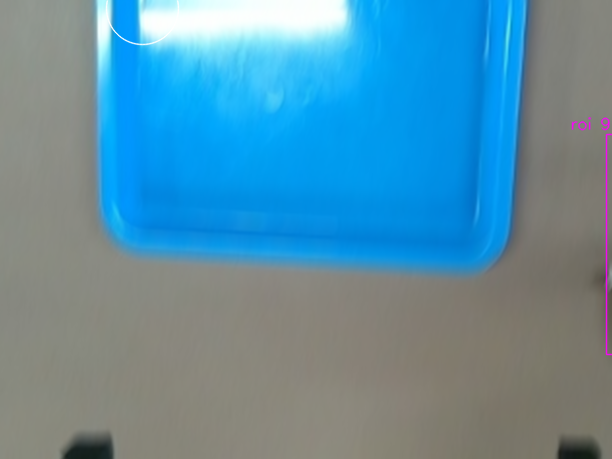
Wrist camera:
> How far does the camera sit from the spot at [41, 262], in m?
0.683 metres
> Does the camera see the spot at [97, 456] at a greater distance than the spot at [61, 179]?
no
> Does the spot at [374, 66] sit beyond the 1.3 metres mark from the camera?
no
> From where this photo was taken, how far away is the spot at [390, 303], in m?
0.643 metres
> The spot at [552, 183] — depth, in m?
0.600 metres
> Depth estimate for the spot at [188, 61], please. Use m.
0.624 metres
